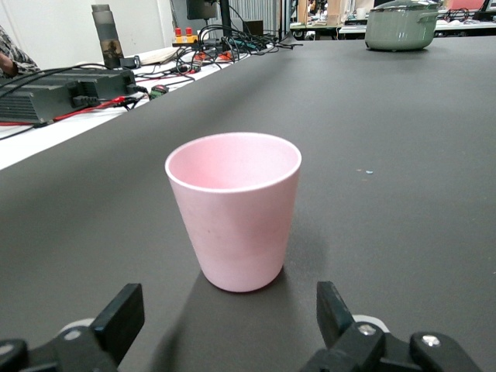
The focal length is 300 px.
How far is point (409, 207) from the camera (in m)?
0.256
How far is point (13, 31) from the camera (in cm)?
193.8
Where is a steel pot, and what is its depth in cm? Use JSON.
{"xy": [400, 25], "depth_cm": 105.4}
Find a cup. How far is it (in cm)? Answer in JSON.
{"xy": [233, 180], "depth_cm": 21.0}
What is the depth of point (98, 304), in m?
0.184
